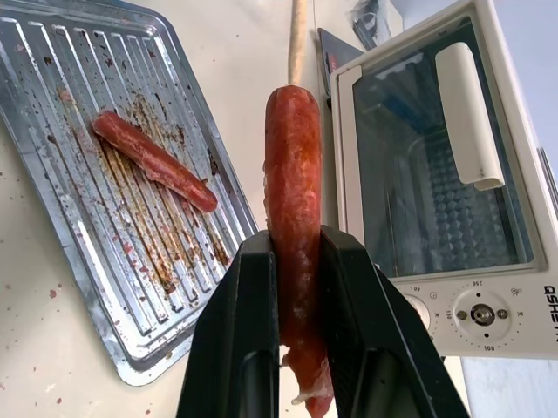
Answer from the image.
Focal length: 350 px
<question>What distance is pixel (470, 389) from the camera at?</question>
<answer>Approx. 21.2 inches</answer>
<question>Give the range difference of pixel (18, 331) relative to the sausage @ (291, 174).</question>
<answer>Approx. 2.9 inches</answer>
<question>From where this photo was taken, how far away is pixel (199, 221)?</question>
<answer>Approx. 9.7 inches</answer>
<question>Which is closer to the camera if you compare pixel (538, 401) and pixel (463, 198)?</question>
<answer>Pixel (463, 198)</answer>
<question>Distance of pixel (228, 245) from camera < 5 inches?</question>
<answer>No</answer>
